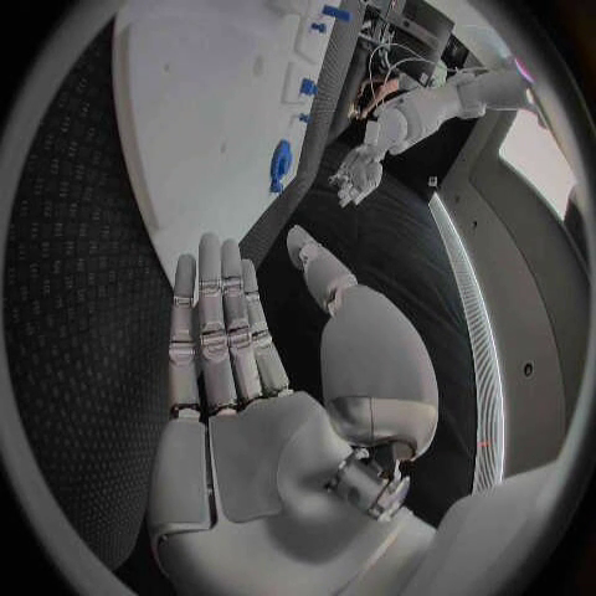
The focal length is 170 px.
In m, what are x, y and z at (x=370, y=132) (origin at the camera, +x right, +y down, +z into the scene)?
(0.175, -0.301, 0.286)

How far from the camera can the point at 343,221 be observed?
4.164ft

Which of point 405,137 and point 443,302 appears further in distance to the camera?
point 443,302

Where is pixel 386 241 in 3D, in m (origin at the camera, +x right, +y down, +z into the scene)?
(0.786, -0.376, 1.255)

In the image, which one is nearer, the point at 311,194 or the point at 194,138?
the point at 194,138

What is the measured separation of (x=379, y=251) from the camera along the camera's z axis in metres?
1.172

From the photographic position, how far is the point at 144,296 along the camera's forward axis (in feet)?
0.378

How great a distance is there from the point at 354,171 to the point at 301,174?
0.556ft

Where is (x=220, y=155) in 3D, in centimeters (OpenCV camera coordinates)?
(-7.1, -11.0, 13.1)

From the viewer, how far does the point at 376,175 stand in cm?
34.6

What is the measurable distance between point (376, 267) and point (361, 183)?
32.58 inches

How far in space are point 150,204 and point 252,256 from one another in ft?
0.941

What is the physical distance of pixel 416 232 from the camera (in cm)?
144.3

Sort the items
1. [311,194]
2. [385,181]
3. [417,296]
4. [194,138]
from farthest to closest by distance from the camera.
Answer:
1. [385,181]
2. [311,194]
3. [417,296]
4. [194,138]

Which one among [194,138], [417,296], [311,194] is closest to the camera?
[194,138]

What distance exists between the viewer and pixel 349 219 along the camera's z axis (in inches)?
51.24

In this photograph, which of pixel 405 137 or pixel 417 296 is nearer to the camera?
pixel 405 137

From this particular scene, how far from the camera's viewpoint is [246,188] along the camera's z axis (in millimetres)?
210

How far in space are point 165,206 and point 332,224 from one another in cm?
126.9

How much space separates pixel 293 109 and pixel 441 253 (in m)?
1.921

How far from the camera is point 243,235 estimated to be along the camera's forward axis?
27.3cm

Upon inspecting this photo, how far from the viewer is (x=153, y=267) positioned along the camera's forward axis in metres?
0.117

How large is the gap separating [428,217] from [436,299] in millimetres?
1218
